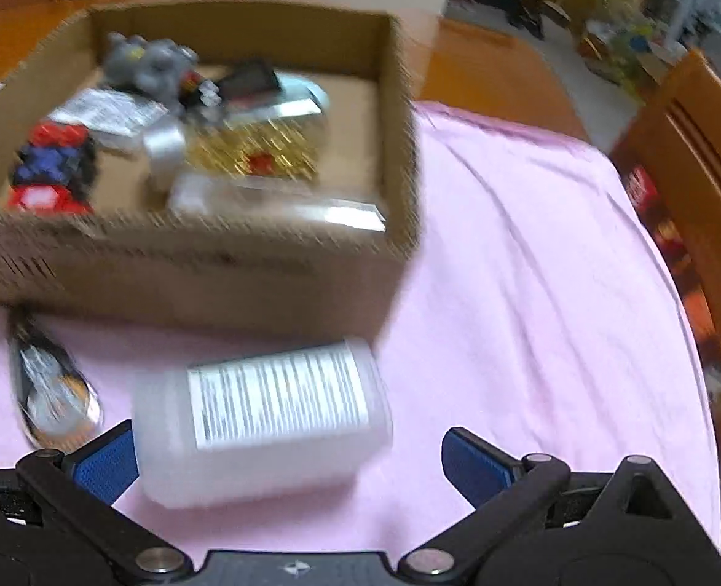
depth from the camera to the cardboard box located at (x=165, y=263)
Estimated at 16.5 cm.
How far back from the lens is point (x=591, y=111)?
It's about 216.4 cm away.
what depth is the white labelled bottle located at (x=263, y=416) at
Approximately 13.3 cm.
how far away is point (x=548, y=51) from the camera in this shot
The camera is 256.7 cm from point (x=548, y=51).
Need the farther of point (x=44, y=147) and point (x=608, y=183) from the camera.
Point (x=608, y=183) is more distant.
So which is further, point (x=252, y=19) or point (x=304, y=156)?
Point (x=252, y=19) is the farther one.
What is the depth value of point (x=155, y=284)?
Somewhere near 17.7 cm.
